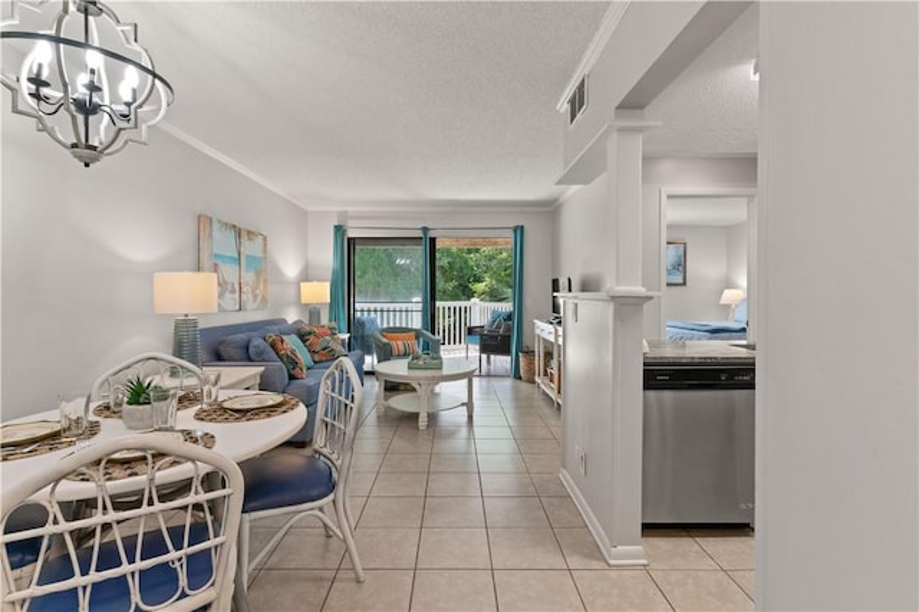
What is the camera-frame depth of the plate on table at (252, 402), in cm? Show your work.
Opposite edges: (221, 405), (283, 396)
Physical span across the view ~ 27.6 cm
Apparent span = sqrt((283 - 221)**2 + (405 - 396)**2) = 63 px
Focal length ~ 450 px
Depth = focal length * physical span / apparent span = 450 * 27.6 / 63 = 197.1 cm
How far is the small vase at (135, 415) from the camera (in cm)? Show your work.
Opposite edges: (121, 417), (153, 417)
Physical span across the view ~ 11.3 cm
Apparent span = 153 - 121 = 32 px
Depth = focal length * physical span / apparent span = 450 * 11.3 / 32 = 158.9 cm
